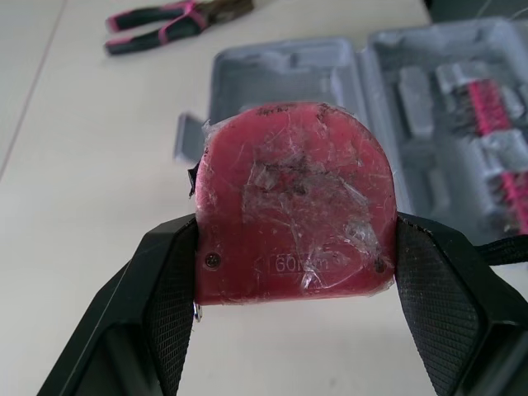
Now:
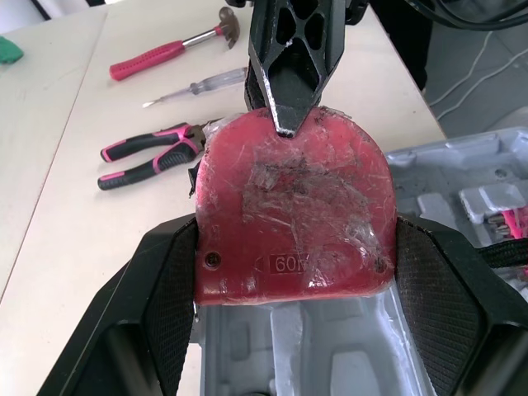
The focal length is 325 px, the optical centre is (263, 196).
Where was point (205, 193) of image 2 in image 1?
moved
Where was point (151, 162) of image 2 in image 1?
[157, 32]
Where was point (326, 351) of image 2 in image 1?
hidden
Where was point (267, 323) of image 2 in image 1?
hidden
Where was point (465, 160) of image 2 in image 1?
[447, 46]
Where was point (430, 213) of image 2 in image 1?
[409, 82]
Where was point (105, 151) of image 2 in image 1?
[110, 20]
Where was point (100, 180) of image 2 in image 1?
[107, 44]
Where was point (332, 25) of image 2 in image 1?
out of view
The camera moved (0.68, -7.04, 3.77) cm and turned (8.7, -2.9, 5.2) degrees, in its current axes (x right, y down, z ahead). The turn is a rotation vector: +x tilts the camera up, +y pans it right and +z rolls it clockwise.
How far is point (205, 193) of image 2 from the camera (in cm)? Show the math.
Match in image 1: it moved, so can't triangulate
Depth by eye ≈ 9.2 cm
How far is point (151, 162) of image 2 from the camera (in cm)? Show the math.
Match in image 1: (157, 32)
Lens distortion: small
With the camera's turn undone = (157, 32) rotated by (-8.7, 2.9, -5.2) degrees = (169, 100)
Disparity in y = 100 - 162 = -62 px
Pixels from centre = 100 - 196 = -96 px
Depth = (focal length · move down - pixels from centre · move ahead) / disparity = (325 · (-7.04) - (-96) · 3.77) / (-62) = (-2288 - (-361.92)) / (-62) = -1926.08 / (-62) = 31.1 cm
